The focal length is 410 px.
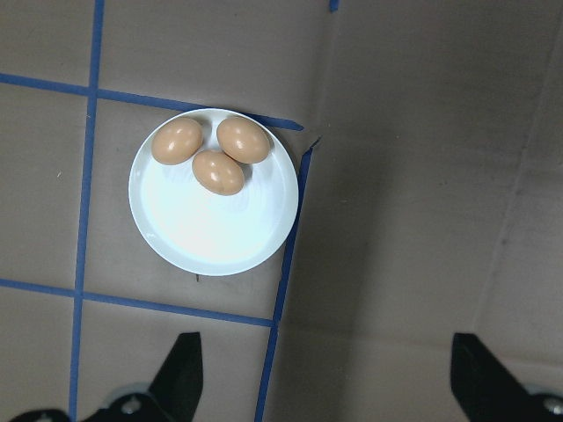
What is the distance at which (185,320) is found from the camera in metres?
0.49

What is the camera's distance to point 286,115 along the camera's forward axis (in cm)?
43.7

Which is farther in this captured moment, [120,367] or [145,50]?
[120,367]

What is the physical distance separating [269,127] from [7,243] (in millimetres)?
332

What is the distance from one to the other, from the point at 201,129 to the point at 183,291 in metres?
0.19

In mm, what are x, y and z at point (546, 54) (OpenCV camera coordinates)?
(272, -164, 421)

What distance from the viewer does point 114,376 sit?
505 millimetres

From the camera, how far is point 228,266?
464 mm

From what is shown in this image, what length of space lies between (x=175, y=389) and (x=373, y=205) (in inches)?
14.59

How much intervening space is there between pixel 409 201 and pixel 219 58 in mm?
257

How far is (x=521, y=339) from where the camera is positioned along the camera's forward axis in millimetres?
488

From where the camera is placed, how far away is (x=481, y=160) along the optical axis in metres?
0.44

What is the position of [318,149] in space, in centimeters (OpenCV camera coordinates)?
(3.7, -6.7, 44.4)

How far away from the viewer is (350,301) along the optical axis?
18.90 inches

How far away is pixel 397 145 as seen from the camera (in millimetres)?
442

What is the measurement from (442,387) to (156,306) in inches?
14.33

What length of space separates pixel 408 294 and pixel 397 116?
0.20 meters

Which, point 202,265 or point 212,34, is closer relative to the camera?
point 212,34

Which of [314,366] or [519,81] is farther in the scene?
[314,366]

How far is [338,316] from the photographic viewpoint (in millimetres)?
484

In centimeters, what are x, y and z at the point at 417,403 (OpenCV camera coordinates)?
(16.5, 24.0, 50.7)
